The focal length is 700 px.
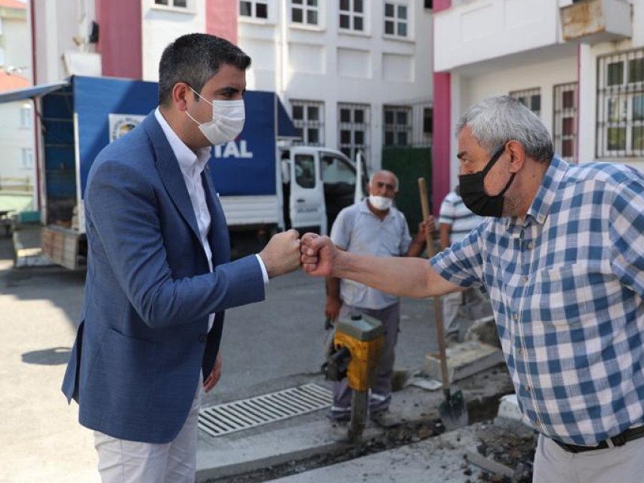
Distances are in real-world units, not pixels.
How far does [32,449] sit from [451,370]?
11.2 feet

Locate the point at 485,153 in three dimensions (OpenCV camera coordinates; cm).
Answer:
(50, -27, 211)

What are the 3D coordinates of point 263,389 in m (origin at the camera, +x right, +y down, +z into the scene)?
(-0.52, 1.33, 6.29)

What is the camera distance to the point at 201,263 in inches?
94.2

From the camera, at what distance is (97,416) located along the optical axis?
2.33 meters

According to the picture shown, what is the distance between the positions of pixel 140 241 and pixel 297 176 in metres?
12.5

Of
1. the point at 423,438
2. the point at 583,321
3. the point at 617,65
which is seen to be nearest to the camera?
the point at 583,321

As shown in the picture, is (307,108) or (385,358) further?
(307,108)

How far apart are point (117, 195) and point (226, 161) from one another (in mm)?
11382

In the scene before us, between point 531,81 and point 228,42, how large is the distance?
38.1 feet

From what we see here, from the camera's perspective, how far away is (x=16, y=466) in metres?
4.64

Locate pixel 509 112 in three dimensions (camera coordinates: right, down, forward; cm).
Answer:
(57, -39, 208)

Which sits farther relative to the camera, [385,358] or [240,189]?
[240,189]

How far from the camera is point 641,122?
9980mm

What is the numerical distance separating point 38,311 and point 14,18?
65266mm

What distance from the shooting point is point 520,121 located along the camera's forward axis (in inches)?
81.6

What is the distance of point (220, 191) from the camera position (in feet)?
44.1

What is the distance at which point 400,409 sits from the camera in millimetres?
5679

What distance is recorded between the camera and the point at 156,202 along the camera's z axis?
223cm

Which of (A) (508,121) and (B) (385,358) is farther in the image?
(B) (385,358)

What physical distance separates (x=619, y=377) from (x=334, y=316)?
3937 millimetres

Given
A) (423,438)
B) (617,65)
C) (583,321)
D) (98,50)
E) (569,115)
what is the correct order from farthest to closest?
(98,50)
(569,115)
(617,65)
(423,438)
(583,321)

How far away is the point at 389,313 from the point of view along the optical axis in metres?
5.62
